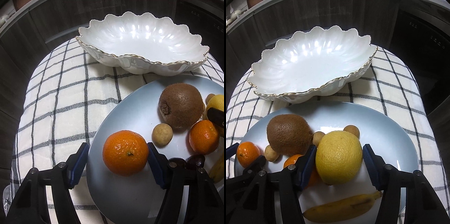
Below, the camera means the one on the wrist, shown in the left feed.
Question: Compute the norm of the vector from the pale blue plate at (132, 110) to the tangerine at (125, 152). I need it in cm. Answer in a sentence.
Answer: From the pale blue plate at (132, 110) to the tangerine at (125, 152) it is 6.4 centimeters.

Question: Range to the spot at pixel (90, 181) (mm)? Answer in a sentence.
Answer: The spot at pixel (90, 181) has a depth from the camera of 95 millimeters.

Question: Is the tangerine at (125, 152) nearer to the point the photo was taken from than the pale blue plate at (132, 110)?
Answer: Yes.

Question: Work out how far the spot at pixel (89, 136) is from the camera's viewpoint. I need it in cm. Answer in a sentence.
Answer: The spot at pixel (89, 136) lies at roughly 14.3 centimeters from the camera.

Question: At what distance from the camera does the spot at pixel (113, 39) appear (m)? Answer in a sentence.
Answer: In camera coordinates, the spot at pixel (113, 39) has a depth of 0.237 meters.

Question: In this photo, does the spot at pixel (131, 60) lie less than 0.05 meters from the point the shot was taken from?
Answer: No.

